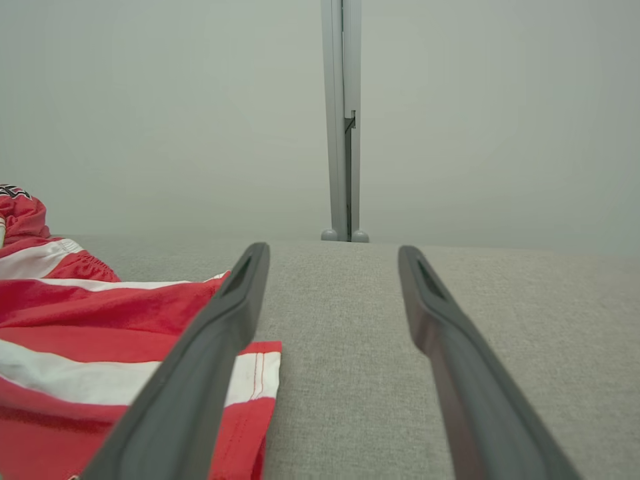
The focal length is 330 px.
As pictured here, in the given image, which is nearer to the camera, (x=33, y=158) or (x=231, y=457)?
(x=231, y=457)

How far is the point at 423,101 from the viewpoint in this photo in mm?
585

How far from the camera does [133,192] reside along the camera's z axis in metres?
0.803

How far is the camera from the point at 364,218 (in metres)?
0.716

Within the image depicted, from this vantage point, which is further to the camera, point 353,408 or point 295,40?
point 295,40

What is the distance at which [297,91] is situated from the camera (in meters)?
0.624

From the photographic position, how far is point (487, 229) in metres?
0.666

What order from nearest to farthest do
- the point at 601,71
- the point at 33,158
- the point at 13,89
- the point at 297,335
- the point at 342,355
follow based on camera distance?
the point at 342,355
the point at 297,335
the point at 601,71
the point at 13,89
the point at 33,158

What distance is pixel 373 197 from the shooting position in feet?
2.259

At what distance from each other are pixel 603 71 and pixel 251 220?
2.382 ft

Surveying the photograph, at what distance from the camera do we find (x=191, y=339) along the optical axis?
73 mm

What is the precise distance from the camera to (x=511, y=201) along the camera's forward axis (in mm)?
630

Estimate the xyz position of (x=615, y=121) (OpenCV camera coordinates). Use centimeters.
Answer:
(51.7, -20.9, 52.8)

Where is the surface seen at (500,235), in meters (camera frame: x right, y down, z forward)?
(0.379, -0.010, 0.666)

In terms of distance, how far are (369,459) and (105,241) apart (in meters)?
0.477

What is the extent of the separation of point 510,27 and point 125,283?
0.651 m

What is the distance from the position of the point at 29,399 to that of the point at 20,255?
0.455 ft

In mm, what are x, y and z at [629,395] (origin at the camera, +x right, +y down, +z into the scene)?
(208, 105, 201)

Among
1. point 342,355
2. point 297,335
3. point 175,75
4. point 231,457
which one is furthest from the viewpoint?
point 175,75

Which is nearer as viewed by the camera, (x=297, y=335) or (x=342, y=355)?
(x=342, y=355)

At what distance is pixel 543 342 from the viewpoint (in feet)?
0.813

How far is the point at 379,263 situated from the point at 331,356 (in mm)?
157

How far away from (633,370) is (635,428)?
2.12 inches
